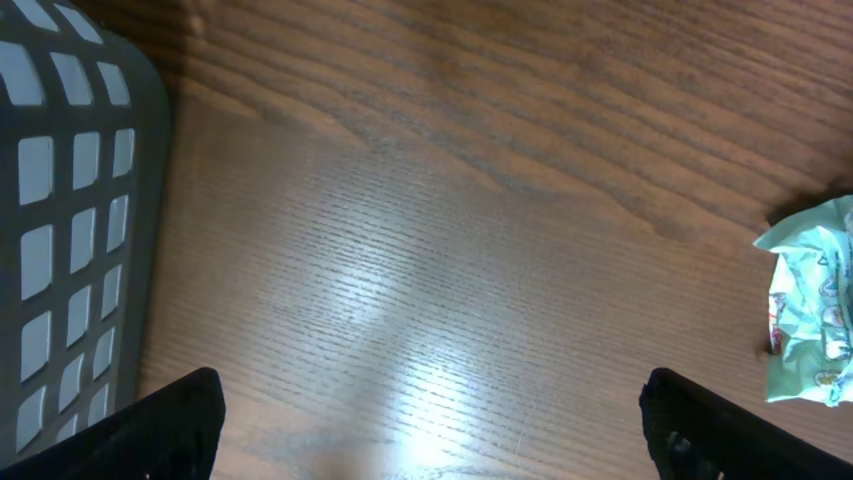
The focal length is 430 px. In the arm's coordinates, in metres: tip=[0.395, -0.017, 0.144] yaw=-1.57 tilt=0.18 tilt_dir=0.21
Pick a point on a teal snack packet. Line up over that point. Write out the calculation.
Teal snack packet: at (809, 372)
Going straight down, the gripper lands at: (438, 226)
Offset right in the image ≈ 0.204 m
Offset up in the image ≈ -0.071 m
Image right, in the arm's axes = (cos(yaw), sin(yaw)) = (cos(-1.57), sin(-1.57)) = (0.001, -1.000)
Image up, in the arm's axes = (-sin(yaw), cos(yaw)) = (1.000, 0.001)
Move = offset right × image right + offset up × image up = 0.204 × (0.001, -1.000) + (-0.071) × (1.000, 0.001) = (-0.071, -0.204) m
Goal = tip + move = (0.395, -0.017) + (-0.071, -0.204) = (0.324, -0.221) m
Distance to move = √((-0.071)² + (-0.204)²) = 0.216 m
Already lined up (within 0.02 m)? 0.216 ≥ 0.02, so no
